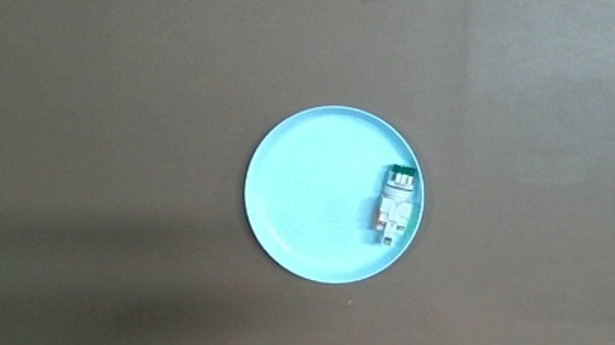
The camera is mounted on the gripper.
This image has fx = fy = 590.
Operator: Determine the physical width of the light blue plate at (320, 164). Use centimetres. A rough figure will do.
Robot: 19cm
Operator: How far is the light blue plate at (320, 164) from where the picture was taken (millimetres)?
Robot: 612mm
